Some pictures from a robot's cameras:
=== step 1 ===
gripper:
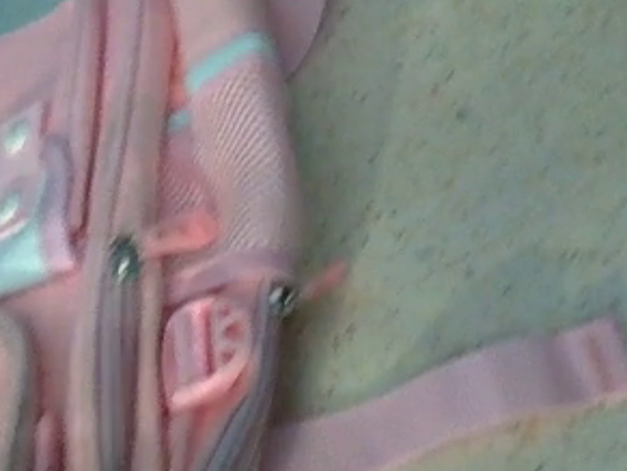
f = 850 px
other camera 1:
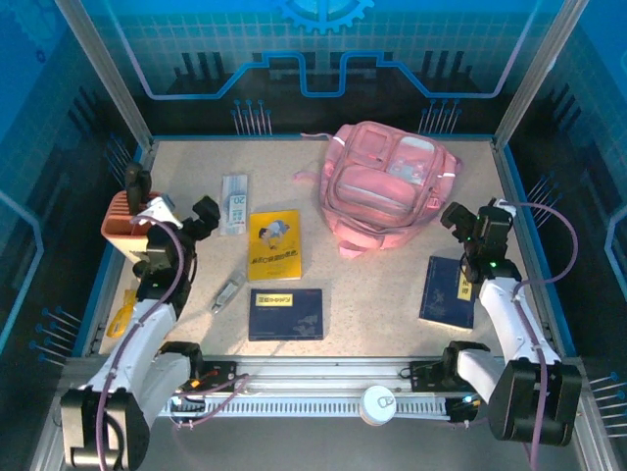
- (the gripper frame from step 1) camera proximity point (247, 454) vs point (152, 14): Point (247, 454)
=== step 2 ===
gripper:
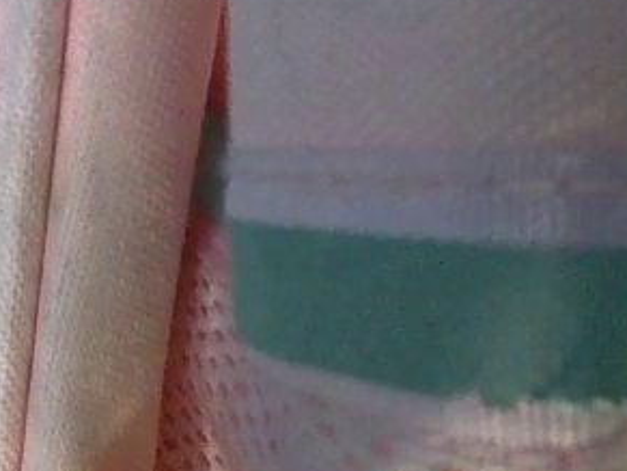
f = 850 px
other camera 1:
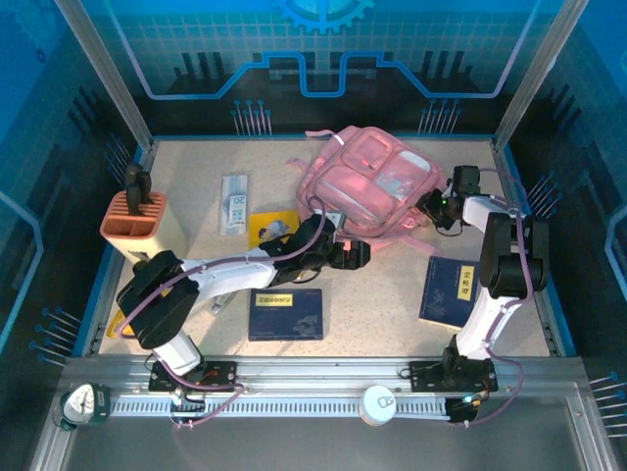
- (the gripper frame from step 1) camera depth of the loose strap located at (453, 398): 26.4 cm
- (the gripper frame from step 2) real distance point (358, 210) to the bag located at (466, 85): 1.2 cm
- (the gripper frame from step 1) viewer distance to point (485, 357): 26.6 cm
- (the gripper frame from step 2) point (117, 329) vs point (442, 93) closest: Point (442, 93)
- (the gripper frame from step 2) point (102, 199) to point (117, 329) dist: 1.3 cm
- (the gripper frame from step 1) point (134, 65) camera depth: 33.1 cm
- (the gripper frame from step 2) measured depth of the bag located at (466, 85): 5.7 cm
